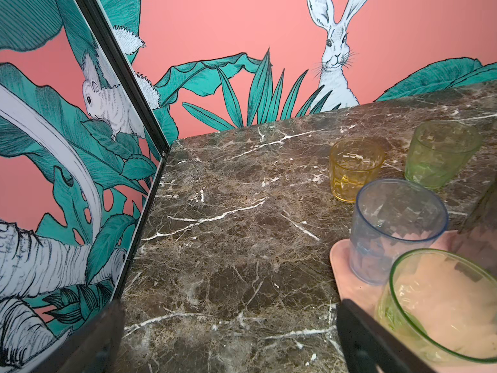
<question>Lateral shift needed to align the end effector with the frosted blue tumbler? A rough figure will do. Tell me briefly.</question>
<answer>Around 22 centimeters right.</answer>
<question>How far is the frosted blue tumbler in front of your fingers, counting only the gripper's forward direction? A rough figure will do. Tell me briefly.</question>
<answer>Around 16 centimeters to go.</answer>
